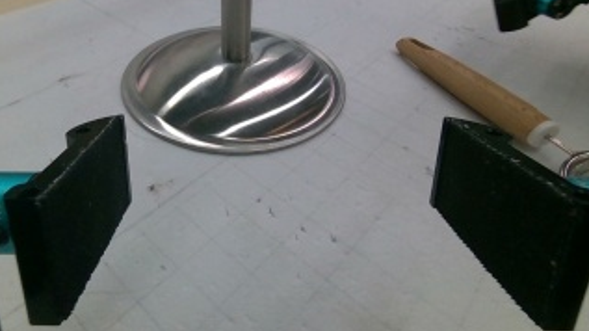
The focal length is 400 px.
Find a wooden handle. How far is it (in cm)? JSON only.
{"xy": [511, 114], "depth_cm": 23.3}
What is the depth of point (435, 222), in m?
0.191
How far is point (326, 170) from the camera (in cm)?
21.5
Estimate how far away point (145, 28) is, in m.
0.330
